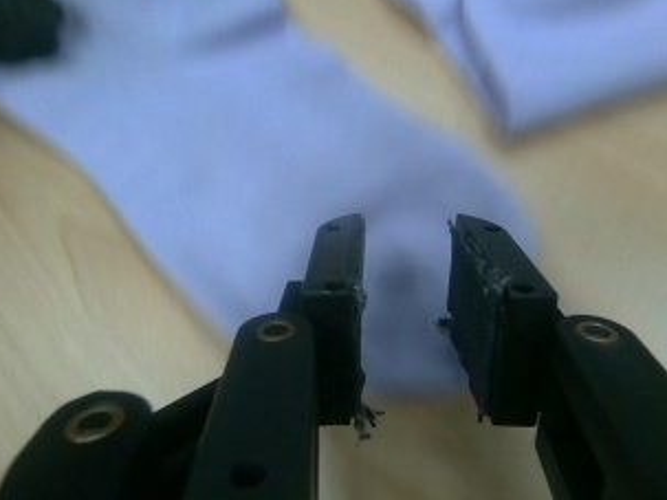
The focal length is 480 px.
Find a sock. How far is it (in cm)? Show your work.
Location: (230, 135)
Endpoints: (174, 282), (353, 76)
Apparent span = √((353 - 174)² + (282 - 76)²) = 273 px
Physical span ≈ 8.4 cm
Depth = focal length · physical span / apparent span = 480 · 8.4 / 273 = 14.8 cm
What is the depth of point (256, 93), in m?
0.15
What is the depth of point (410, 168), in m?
0.14
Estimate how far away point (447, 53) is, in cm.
15.8
